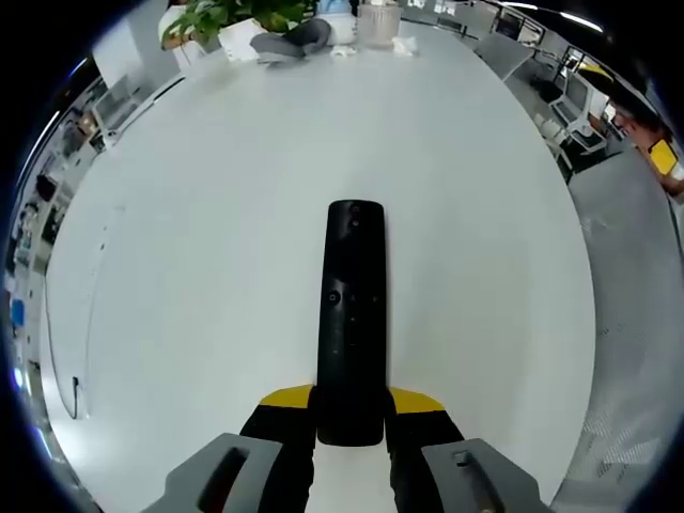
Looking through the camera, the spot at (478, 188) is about 16.8 cm away.
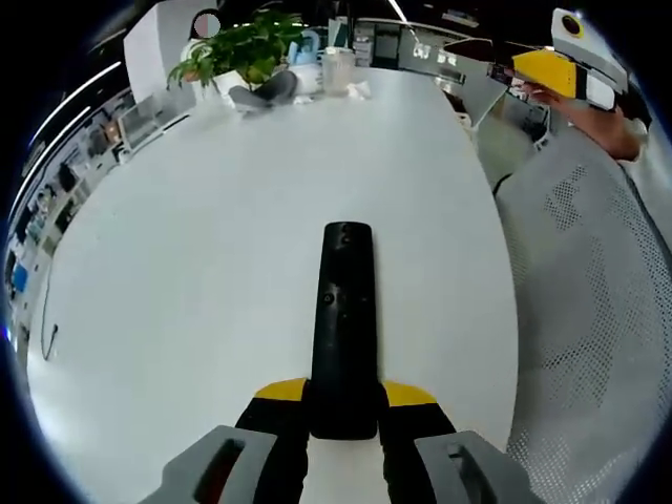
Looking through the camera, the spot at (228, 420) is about 10.6 cm away.
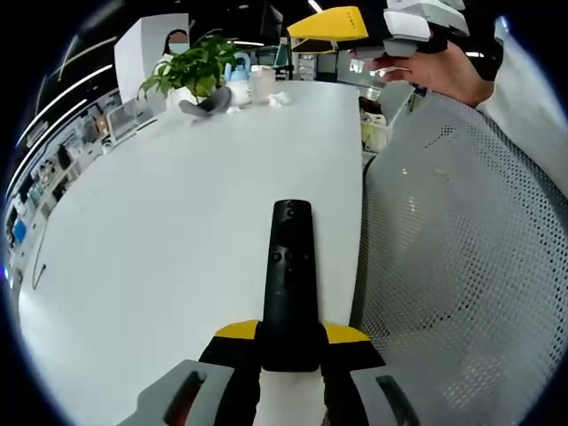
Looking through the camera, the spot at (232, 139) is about 32.5 cm away.
